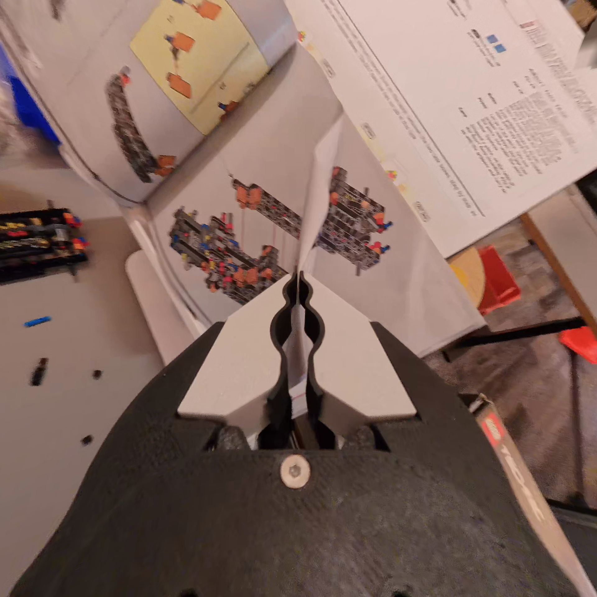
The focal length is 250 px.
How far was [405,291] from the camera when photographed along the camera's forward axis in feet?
0.604

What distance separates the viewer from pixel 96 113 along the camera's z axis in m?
0.196

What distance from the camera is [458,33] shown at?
198 millimetres

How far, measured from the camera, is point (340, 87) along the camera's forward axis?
0.189 metres

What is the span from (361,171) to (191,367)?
176 mm

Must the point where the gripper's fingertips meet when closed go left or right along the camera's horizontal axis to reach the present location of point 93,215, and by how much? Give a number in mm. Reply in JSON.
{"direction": "left", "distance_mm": 316}

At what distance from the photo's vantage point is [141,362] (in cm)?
35.0

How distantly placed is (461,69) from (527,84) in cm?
5.5

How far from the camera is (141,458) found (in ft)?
0.180

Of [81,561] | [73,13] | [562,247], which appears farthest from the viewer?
[562,247]

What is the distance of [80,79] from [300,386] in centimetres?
28.7

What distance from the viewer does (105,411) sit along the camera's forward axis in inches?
12.55

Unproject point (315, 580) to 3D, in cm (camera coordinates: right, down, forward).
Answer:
(0.2, 4.2, 3.7)

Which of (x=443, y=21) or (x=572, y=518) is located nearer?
(x=443, y=21)

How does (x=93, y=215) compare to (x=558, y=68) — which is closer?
(x=558, y=68)

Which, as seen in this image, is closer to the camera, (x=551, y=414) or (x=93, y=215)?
(x=93, y=215)

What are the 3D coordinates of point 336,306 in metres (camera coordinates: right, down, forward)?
(0.016, 0.003, 0.103)

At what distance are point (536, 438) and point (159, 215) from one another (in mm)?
2514

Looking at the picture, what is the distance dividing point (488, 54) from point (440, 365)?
171.9 centimetres

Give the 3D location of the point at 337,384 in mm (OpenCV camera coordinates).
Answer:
(11, 25, 71)

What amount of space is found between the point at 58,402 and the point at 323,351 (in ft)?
1.276

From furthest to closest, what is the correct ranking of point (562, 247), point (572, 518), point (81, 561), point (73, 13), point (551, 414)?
point (551, 414) → point (562, 247) → point (572, 518) → point (73, 13) → point (81, 561)

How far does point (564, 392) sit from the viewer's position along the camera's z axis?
201.1 centimetres

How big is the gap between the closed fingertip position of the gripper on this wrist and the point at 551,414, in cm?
267.9

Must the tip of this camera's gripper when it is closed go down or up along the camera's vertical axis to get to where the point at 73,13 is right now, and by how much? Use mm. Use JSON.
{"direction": "up", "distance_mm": 199}

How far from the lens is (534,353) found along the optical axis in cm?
202.9

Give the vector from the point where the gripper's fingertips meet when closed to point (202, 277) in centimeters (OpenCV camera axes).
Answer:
(-8.5, -0.4, 6.8)
